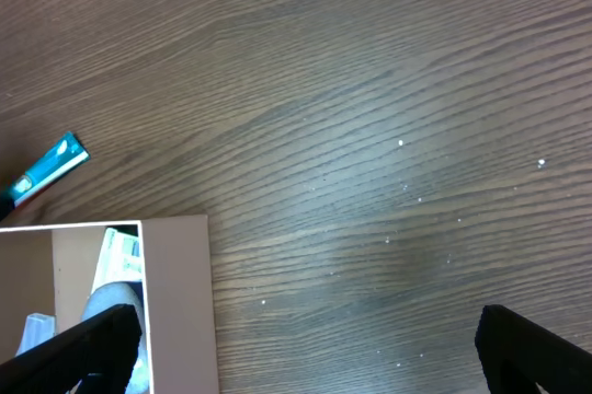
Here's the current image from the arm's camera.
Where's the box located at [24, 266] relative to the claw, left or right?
Left.
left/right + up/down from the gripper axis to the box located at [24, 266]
28.3 cm left / 14.2 cm down.
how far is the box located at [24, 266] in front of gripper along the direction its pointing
22.0 cm.
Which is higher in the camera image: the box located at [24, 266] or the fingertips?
The box located at [24, 266].
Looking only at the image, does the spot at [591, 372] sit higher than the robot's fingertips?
No.
